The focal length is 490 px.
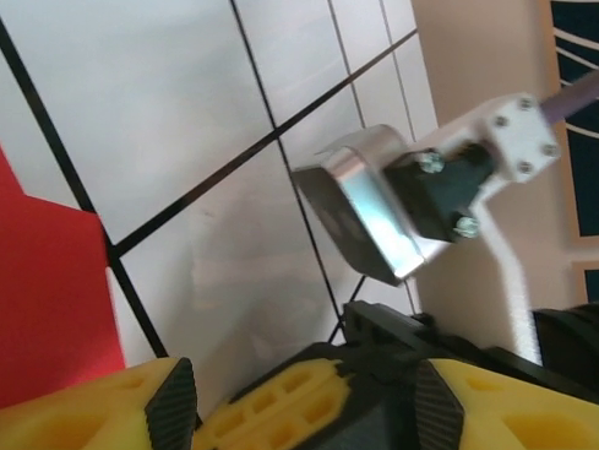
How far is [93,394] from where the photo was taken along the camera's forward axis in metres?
0.077

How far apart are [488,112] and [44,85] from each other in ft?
0.362

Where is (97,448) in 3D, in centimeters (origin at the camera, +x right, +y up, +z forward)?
(-2.6, -2.9, 6.3)

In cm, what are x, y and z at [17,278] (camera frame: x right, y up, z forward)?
(-6.0, -1.2, 10.4)

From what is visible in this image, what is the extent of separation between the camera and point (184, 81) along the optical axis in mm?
160

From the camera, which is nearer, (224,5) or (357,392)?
(357,392)

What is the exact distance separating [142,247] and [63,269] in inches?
1.08

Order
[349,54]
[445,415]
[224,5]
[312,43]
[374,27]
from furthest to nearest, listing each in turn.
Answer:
1. [374,27]
2. [349,54]
3. [312,43]
4. [224,5]
5. [445,415]

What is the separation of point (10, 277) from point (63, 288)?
13 millimetres

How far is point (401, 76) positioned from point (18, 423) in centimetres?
36.2

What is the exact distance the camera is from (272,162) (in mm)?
203

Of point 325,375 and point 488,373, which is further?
point 325,375

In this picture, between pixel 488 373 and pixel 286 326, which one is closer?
pixel 488 373

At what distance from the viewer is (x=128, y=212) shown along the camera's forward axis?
0.444ft

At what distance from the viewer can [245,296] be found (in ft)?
0.589

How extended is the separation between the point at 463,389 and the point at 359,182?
6.4cm

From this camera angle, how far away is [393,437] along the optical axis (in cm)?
12.1

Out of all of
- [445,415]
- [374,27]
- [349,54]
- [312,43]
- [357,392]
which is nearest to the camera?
[445,415]

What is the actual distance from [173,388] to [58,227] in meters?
0.053

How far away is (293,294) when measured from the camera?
208 millimetres

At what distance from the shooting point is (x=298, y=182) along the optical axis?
0.159 meters

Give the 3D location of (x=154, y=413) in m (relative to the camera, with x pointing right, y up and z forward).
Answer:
(-0.022, -0.029, 0.075)

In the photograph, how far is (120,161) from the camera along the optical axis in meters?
0.134
